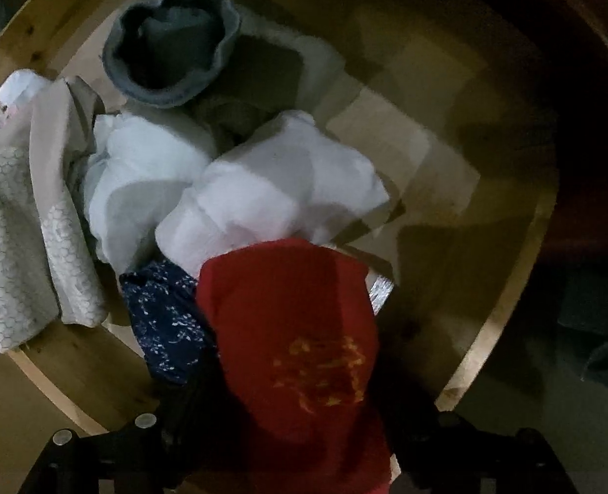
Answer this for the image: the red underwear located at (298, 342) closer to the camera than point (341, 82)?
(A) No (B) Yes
B
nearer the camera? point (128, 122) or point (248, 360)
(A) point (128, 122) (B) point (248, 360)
B
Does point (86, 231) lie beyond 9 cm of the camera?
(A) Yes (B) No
A
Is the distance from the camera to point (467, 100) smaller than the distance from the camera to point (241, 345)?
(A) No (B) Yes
A
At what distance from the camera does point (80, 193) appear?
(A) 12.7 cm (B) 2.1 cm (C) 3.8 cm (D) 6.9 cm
A
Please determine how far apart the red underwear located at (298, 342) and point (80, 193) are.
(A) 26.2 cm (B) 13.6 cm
B
